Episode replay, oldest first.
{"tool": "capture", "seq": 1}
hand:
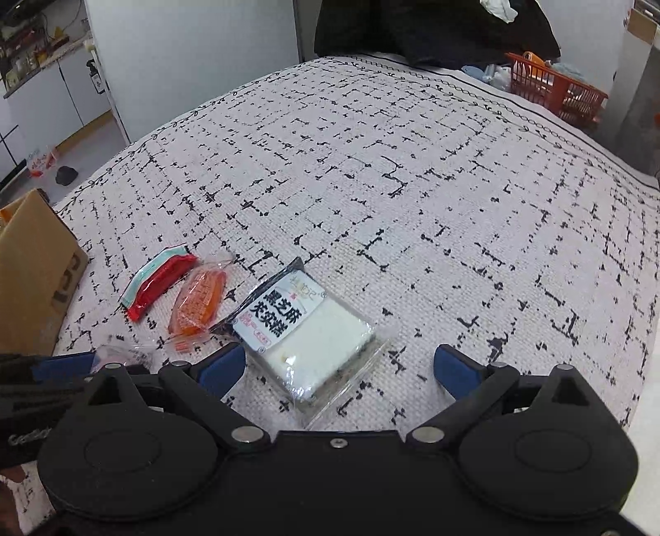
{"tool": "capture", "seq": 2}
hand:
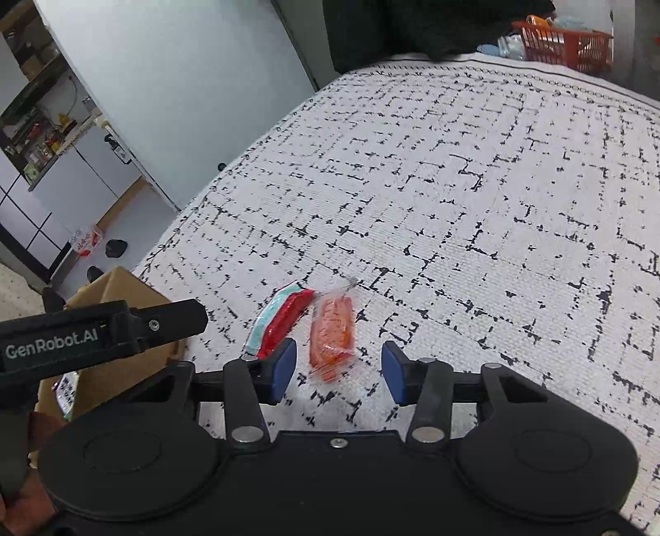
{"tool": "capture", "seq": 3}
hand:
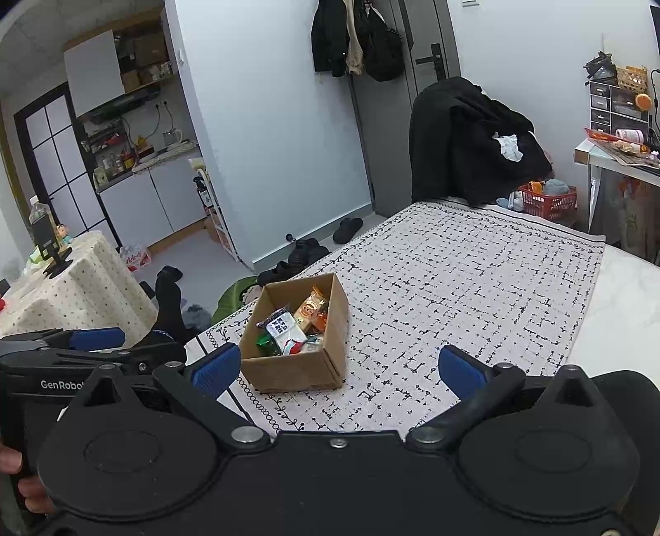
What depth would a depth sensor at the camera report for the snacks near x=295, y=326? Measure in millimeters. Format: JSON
{"estimate_mm": 530}
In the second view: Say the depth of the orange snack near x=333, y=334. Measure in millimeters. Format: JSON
{"estimate_mm": 202}
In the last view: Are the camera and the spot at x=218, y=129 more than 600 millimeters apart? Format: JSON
{"estimate": true}
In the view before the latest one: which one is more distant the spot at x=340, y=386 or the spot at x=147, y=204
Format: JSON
{"estimate": "spot at x=147, y=204"}
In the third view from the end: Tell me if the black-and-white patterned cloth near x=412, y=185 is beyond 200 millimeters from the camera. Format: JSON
{"estimate": true}
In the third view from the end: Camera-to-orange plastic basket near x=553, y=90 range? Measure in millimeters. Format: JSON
{"estimate_mm": 309}
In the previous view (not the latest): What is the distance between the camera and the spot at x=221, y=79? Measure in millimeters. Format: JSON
{"estimate_mm": 1110}
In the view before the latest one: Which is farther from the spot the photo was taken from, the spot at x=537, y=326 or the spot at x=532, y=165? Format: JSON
{"estimate": "spot at x=532, y=165"}
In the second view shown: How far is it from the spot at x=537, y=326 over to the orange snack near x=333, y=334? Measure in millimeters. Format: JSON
{"estimate_mm": 131}
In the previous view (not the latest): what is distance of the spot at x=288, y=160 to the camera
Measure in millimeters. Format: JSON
{"estimate_mm": 388}
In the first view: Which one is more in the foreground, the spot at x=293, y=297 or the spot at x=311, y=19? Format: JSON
{"estimate": "spot at x=293, y=297"}
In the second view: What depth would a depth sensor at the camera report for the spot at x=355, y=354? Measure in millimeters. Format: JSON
{"estimate_mm": 194}
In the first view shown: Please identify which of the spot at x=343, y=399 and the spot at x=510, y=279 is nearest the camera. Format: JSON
{"estimate": "spot at x=343, y=399"}
